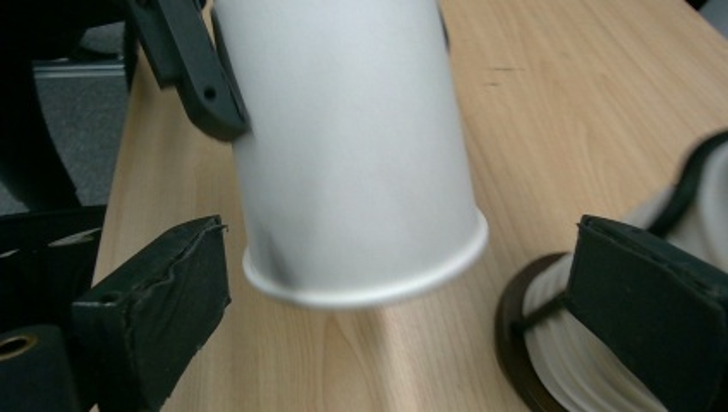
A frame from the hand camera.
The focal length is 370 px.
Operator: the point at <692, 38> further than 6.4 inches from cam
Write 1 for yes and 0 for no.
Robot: 1
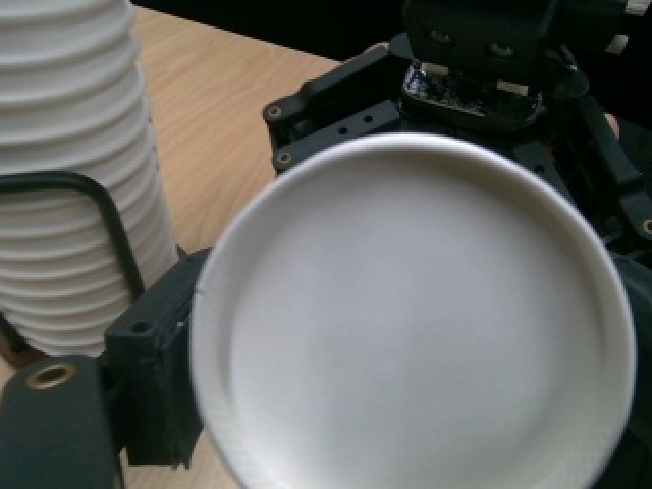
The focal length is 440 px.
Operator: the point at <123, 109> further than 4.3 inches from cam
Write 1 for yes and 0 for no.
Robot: 1
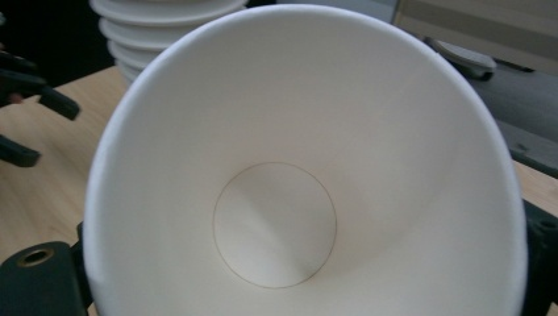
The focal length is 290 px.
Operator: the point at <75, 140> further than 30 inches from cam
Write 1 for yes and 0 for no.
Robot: 0
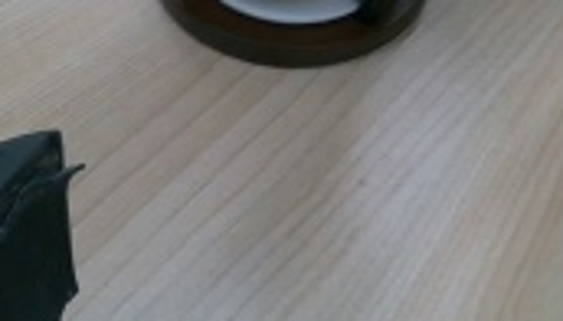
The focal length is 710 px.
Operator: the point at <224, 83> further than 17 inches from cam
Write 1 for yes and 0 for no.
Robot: 0
